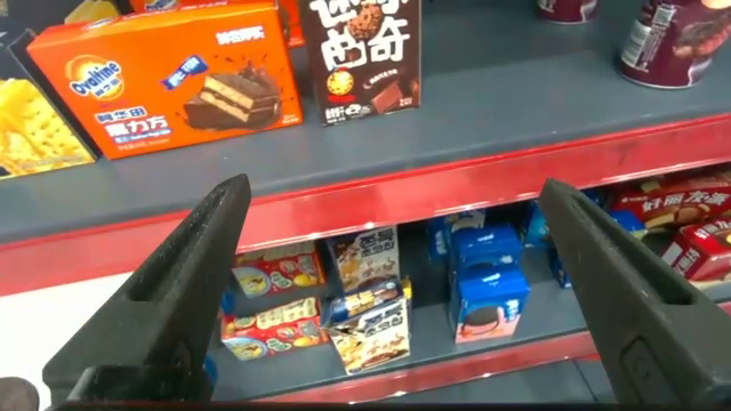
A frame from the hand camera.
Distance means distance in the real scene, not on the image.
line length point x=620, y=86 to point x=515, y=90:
94 mm
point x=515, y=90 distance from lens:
346 mm
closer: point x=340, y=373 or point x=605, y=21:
Point x=605, y=21
